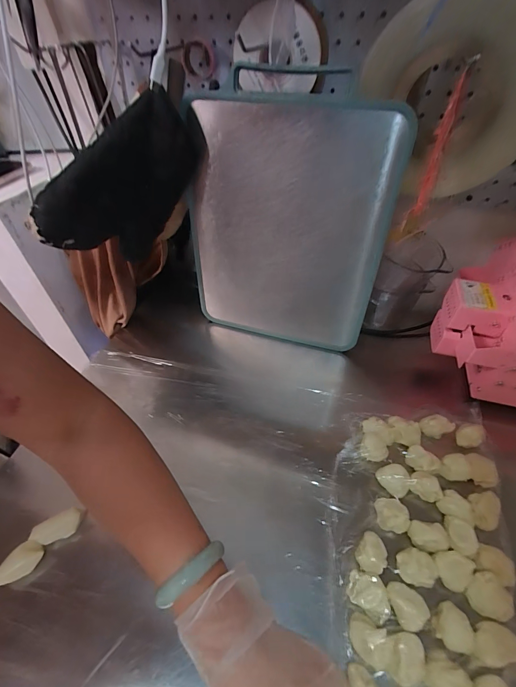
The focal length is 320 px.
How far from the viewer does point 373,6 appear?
1.248 feet

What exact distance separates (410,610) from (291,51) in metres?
0.61

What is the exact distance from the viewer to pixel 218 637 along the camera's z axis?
0.23 meters

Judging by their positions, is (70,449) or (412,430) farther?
(412,430)

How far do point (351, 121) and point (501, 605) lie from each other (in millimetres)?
529

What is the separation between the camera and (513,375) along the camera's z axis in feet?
1.41

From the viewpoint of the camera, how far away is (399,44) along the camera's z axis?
12.31 inches

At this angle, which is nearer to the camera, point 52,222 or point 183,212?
point 52,222

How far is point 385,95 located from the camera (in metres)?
0.35

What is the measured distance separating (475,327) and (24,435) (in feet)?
1.74

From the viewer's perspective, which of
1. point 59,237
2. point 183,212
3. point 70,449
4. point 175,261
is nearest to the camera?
point 70,449

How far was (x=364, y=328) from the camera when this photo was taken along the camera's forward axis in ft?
1.98

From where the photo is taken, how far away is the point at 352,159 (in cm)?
39.1

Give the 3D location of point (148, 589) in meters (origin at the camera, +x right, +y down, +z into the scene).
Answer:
(-0.117, 0.263, 0.347)

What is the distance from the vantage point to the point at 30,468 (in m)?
0.56

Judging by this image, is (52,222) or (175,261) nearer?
(52,222)

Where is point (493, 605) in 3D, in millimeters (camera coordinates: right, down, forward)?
(233, 260, 322)

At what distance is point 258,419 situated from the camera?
0.91 meters

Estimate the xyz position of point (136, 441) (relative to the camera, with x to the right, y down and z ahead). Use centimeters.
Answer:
(-11.1, 8.9, 29.5)

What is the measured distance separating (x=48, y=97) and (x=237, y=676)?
80.3 centimetres

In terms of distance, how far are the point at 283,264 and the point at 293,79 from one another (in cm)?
22.0

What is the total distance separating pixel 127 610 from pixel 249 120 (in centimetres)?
56.0

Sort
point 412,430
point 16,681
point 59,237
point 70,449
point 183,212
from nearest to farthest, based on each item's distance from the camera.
point 70,449
point 16,681
point 59,237
point 412,430
point 183,212
